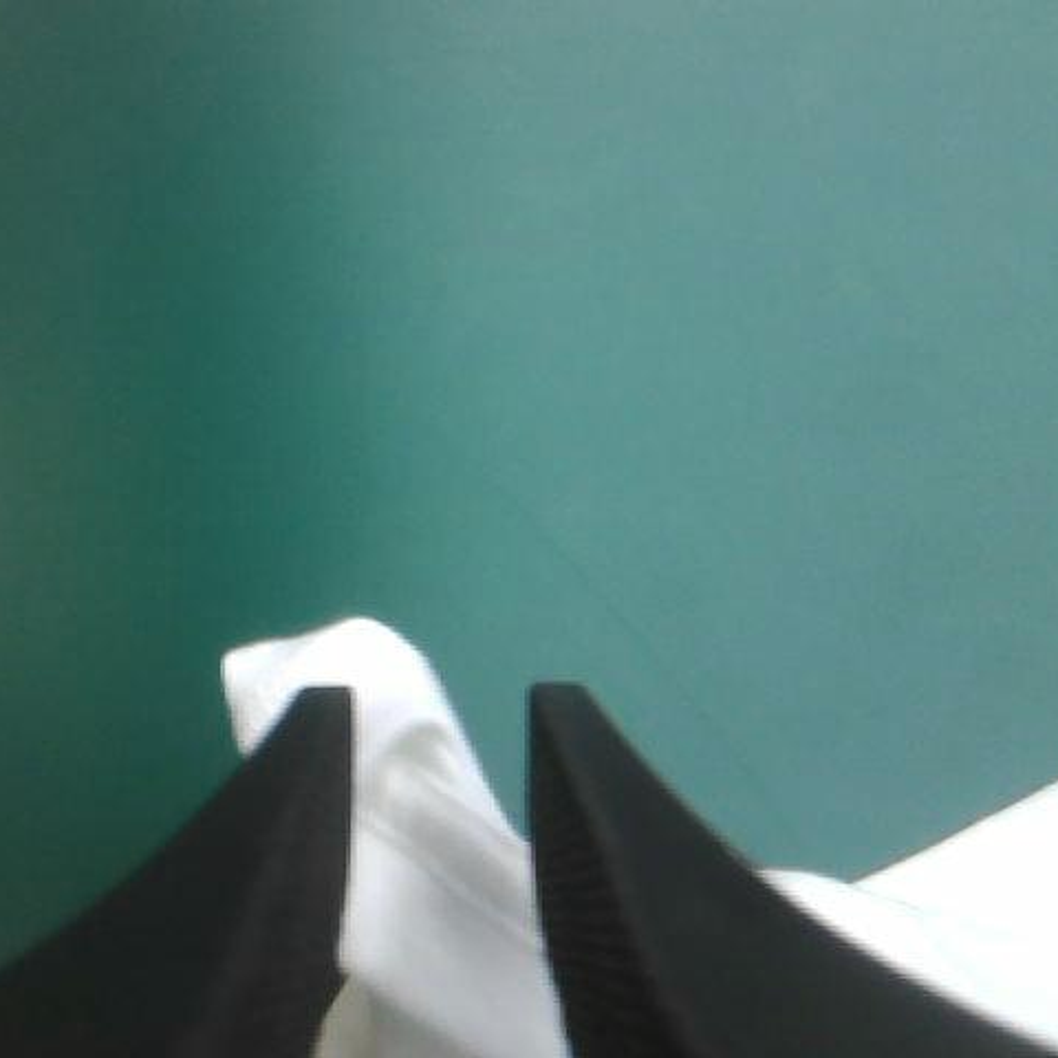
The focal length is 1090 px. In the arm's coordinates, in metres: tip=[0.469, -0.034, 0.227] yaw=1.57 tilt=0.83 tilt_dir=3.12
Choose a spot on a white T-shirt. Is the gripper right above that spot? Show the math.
White T-shirt: at (428, 904)
Going straight down, the gripper lands at: (446, 890)
Gap right in the image: about -0.004 m
Gap up in the image: about -0.003 m
Image right, in the arm's axes = (cos(yaw), sin(yaw)) = (cos(1.57), sin(1.57)) = (0.001, 1.000)
Image up, in the arm's axes = (-sin(yaw), cos(yaw)) = (-1.000, 0.001)
Move = gap right * image right + gap up * image up = -0.004 * (0.001, 1.000) + (-0.003) * (-1.000, 0.001) = (0.003, -0.004) m
Goal = tip + move = (0.469, -0.034) + (0.003, -0.004) = (0.472, -0.038) m
Distance to move = sqrt(0.003^2 + (-0.004)^2) = 0.005 m
Lined up (within 0.02 m)? 0.005 < 0.02, so yes
